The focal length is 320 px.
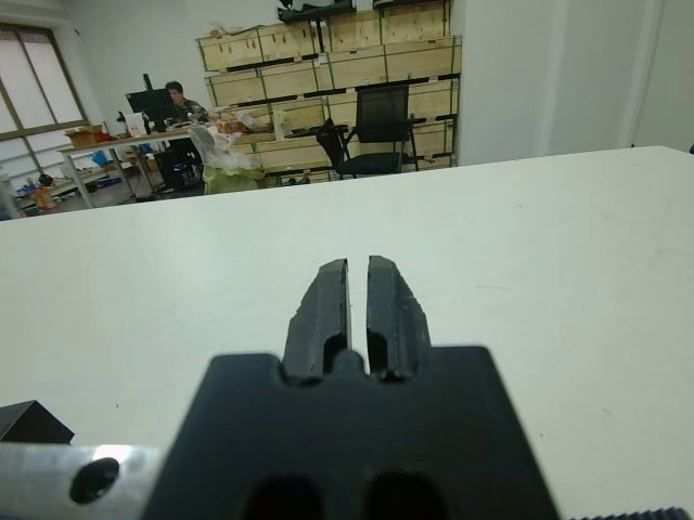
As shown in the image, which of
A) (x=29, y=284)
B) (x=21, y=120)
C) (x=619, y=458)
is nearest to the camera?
(x=619, y=458)

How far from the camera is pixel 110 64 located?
367.1 centimetres

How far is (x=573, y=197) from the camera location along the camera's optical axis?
38.1cm

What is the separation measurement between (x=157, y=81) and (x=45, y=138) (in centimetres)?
162.5

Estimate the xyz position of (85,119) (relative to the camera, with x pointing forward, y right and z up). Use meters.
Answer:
(4.206, -3.649, 2.117)

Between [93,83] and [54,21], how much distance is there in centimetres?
74.3

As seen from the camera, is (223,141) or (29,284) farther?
(223,141)

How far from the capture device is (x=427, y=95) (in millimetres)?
2362

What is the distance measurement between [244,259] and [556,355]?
0.290m

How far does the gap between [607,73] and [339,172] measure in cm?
183.9

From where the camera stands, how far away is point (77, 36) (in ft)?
11.713

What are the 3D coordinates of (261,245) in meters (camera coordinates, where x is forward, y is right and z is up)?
(0.367, -0.110, 0.037)

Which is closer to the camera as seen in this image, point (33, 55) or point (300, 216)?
point (300, 216)

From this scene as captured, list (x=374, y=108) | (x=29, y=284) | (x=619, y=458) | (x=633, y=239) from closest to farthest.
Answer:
(x=619, y=458), (x=633, y=239), (x=29, y=284), (x=374, y=108)

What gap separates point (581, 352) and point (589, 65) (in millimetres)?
2675

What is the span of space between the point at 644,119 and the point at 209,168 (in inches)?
115.62

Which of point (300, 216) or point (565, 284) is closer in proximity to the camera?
point (565, 284)

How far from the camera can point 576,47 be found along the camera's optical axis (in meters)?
1.984

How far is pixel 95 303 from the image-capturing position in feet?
0.971

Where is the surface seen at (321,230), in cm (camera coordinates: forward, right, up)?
(38.8, -4.5, 5.8)

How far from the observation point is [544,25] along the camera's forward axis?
196.3 cm

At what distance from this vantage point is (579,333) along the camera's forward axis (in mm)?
194

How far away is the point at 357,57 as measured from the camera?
2342 millimetres
